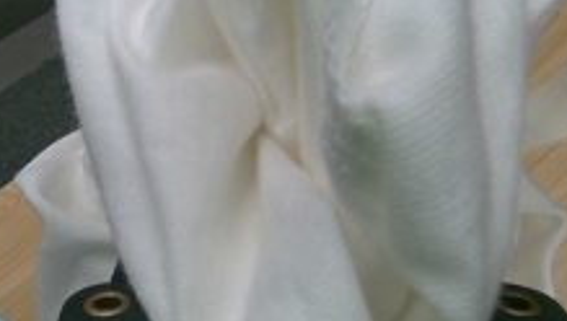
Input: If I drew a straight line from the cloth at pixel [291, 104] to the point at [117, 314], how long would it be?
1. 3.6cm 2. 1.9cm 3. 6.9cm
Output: 1.
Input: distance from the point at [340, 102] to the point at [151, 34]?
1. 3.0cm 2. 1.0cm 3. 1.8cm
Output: 1.
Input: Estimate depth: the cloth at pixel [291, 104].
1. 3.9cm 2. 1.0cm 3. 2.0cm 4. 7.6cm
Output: 4.
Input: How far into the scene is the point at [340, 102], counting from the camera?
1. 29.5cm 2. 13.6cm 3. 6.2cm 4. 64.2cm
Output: 3.
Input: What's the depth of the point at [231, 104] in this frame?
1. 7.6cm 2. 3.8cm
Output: 1.
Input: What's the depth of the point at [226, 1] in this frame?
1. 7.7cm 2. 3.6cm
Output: 1.
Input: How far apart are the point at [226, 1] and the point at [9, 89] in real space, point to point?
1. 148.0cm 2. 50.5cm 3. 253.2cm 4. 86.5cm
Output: 1.
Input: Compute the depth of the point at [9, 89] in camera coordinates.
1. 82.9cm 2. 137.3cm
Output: 2.
